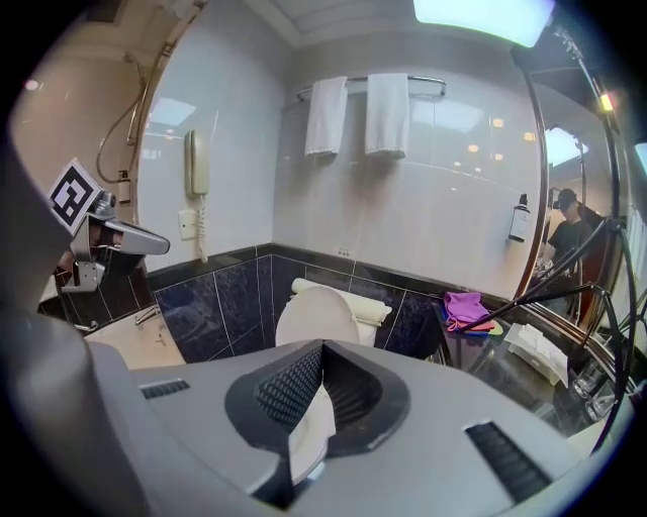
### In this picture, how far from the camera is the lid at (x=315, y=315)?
Roughly 53.3 cm.

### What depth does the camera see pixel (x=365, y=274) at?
Depth: 62.4 cm.

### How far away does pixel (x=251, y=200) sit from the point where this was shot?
Depth: 61.4 cm.

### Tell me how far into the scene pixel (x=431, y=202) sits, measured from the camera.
45.3 cm or so.

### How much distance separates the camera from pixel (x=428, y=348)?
The depth is 44.8 cm.

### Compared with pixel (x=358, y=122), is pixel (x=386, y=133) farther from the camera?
No.

